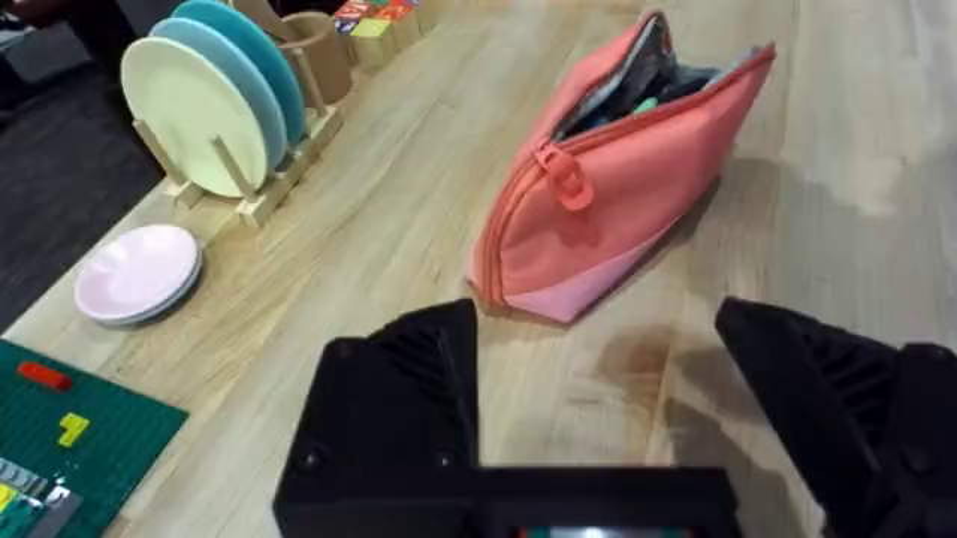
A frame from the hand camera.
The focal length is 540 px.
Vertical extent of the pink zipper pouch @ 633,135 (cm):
10
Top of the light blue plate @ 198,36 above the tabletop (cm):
12
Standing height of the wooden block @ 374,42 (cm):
3
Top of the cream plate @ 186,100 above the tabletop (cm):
11
